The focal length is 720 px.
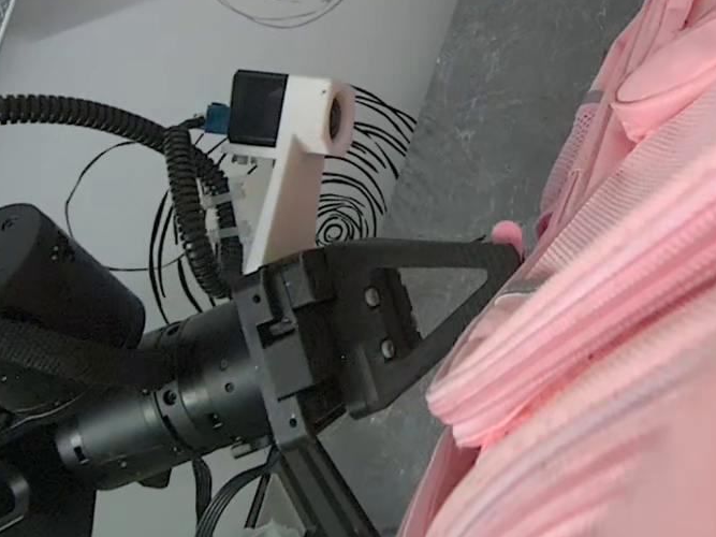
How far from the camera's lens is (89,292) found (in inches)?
12.63

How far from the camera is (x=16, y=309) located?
0.989 ft

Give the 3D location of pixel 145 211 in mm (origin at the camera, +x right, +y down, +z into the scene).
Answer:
(-170, -50, 691)

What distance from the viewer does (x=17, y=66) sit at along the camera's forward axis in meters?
0.65

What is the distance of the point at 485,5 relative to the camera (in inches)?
25.48

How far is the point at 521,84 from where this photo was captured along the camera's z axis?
57.3 cm

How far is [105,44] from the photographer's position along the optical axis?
26.13 inches

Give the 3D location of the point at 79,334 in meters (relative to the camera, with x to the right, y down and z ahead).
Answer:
(-0.098, 0.021, 0.317)

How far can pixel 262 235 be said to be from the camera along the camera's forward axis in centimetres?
28.8

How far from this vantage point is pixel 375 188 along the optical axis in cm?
75.2

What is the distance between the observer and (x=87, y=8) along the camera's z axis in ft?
2.14

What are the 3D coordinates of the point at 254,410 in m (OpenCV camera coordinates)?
(-0.033, 0.047, 0.295)
